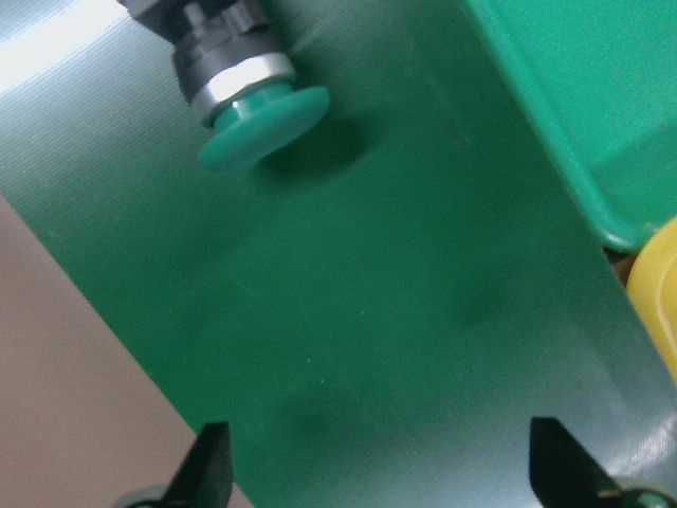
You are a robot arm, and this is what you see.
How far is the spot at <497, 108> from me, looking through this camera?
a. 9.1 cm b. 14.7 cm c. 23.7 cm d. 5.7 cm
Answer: b.
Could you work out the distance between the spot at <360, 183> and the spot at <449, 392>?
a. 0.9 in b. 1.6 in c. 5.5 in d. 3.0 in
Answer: d.
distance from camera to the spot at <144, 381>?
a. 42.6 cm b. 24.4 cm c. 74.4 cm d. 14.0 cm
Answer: b.
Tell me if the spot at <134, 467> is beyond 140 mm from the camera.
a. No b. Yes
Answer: b.
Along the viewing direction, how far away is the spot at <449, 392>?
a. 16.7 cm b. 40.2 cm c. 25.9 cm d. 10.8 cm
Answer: a.
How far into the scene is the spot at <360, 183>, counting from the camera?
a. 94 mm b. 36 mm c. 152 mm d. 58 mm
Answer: c.
